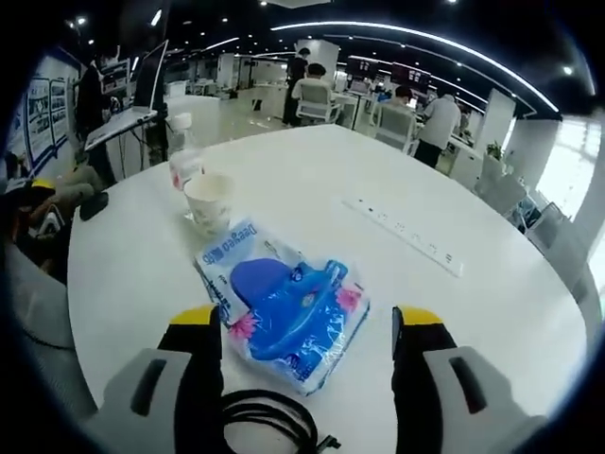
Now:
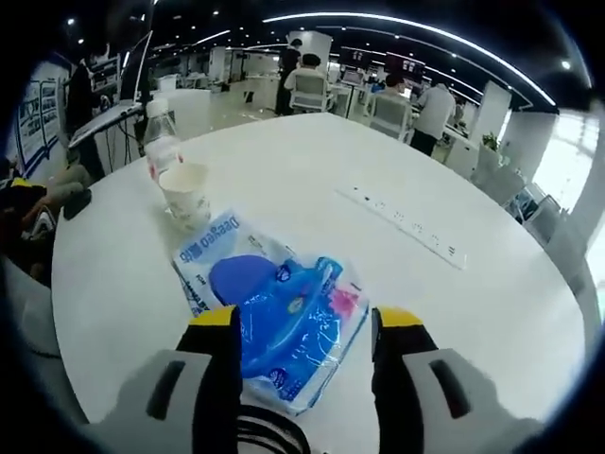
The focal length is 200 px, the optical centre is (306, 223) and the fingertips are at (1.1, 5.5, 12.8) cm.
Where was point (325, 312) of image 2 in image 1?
[333, 306]
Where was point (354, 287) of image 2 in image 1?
[358, 286]
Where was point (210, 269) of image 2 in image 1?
[231, 270]
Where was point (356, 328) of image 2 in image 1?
[359, 322]
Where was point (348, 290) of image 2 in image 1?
[352, 289]
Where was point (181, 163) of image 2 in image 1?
[204, 174]
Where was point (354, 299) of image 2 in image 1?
[358, 296]
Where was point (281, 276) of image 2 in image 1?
[295, 277]
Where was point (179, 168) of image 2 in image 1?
[202, 179]
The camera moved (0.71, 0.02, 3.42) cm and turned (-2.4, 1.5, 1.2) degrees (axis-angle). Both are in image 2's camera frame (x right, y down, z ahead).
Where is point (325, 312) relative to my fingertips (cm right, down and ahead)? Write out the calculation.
In image 1: (333, 306)
Lens distortion: small
Without the rotation = (333, 306) rotated by (2.4, -1.5, -1.2) degrees = (329, 296)
Shift in y = 296 - 312 = -16 px
Pixels from centre = 296 - 223 = 73 px
Depth = (focal length * move down - pixels from centre * move ahead) / shift = (200 * 0.02 - 73 * 3.42) / (-16) = (4 - 249.66) / (-16) = -245.66 / (-16) = 15.4 cm
Right of the camera ≈ 1.6 cm
Down from the camera ≈ 7.4 cm
From the fingertips = (right, down, depth) - fingertips = (1.6, 7.4, 15.4) - (1.1, 5.5, 12.8) = (0.5, 1.9, 2.6) cm
Between the fingers? no
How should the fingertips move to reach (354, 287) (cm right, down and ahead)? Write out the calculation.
In image 1: (358, 286)
Lens distortion: too large to triangulate
Estimated depth ≈ 19.4 cm
Right of the camera ≈ 5.0 cm
Down from the camera ≈ 6.5 cm
From the fingertips = (right, down, depth) - fingertips = (5.0, 6.5, 19.4) - (1.1, 5.5, 12.8) = (3.9, 1.0, 6.6) cm
Between the fingers? no
